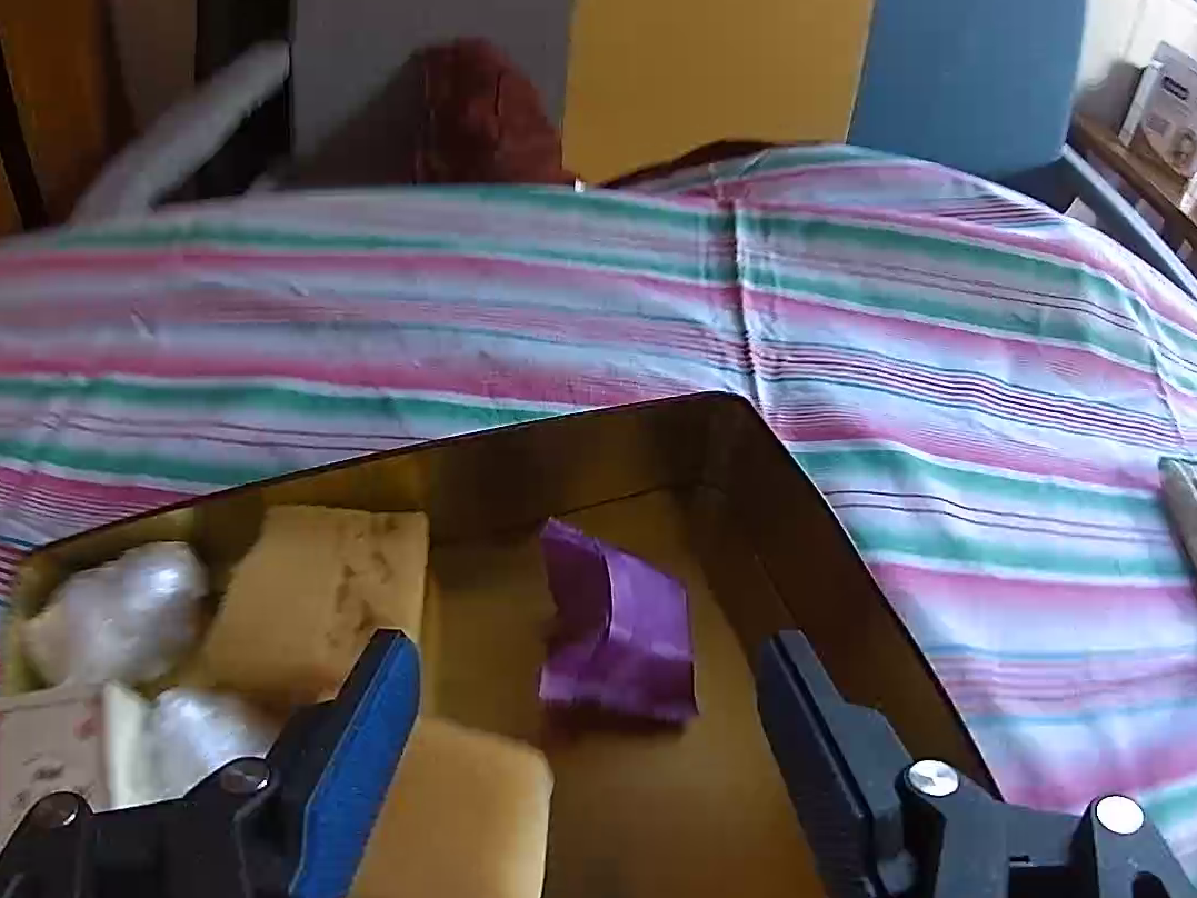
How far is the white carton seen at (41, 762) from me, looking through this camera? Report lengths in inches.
That's 5.1 inches.
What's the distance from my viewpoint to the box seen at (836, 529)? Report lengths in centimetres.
20.3 centimetres, roughly.
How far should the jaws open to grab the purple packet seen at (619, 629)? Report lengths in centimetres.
4.1 centimetres, roughly.
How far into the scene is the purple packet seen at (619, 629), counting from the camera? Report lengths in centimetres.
It's roughly 19.2 centimetres from the lens.
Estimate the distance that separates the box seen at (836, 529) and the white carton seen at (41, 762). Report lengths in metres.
My estimate is 0.249 metres.
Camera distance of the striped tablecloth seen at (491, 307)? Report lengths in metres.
The camera is 0.348 metres from the striped tablecloth seen at (491, 307).
